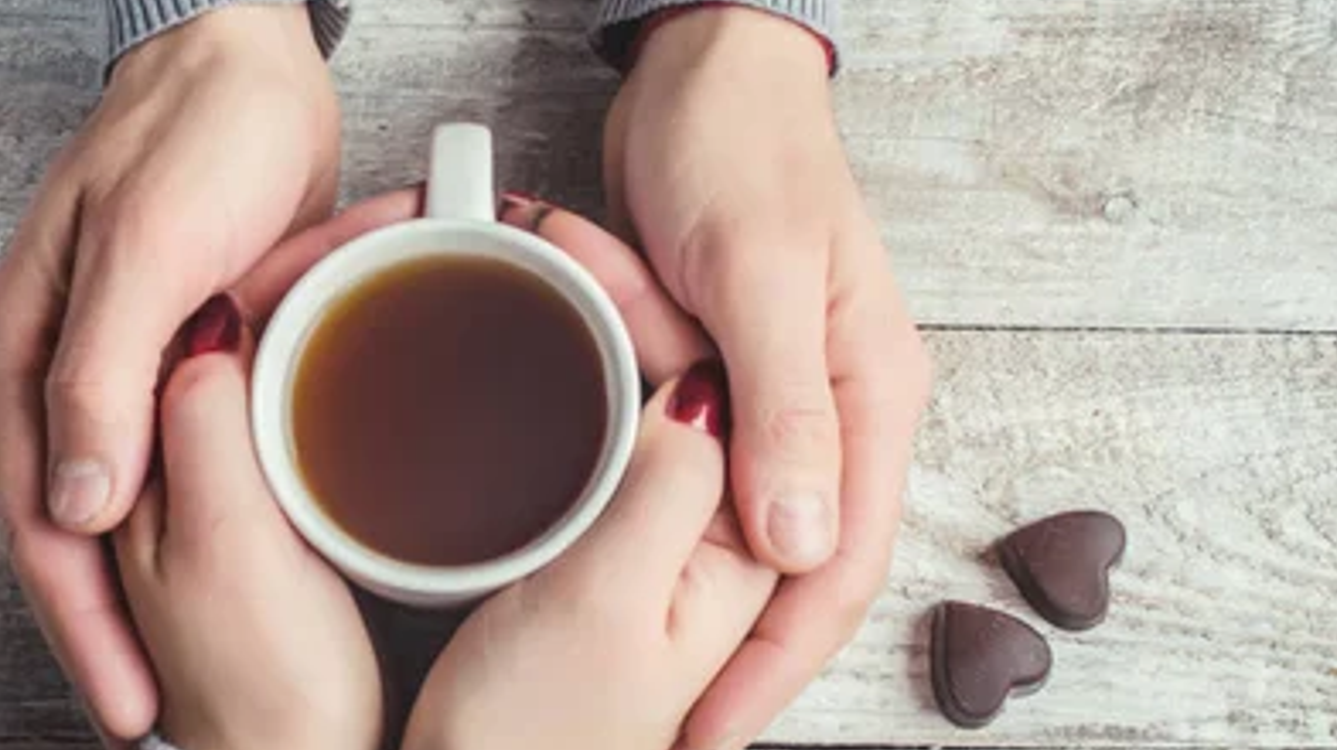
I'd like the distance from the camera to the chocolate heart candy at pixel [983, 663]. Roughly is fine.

61 cm

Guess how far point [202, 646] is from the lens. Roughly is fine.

55 cm

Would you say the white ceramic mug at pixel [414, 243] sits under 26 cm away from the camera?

no

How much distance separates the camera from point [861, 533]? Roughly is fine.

57 cm

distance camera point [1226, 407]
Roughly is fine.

63 cm

